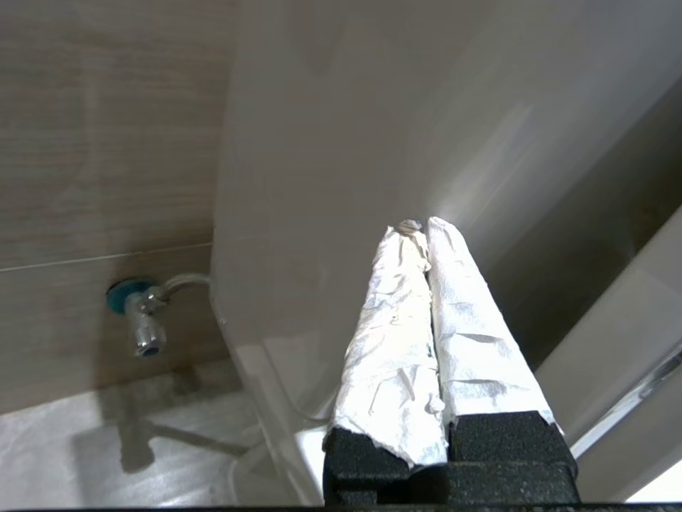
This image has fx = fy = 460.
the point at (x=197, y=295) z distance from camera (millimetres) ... 549
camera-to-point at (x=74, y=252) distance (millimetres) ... 427
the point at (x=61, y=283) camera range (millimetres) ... 449
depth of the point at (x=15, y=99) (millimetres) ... 308
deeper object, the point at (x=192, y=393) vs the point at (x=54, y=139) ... point at (x=192, y=393)
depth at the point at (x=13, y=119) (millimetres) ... 318
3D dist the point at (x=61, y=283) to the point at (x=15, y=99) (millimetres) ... 195
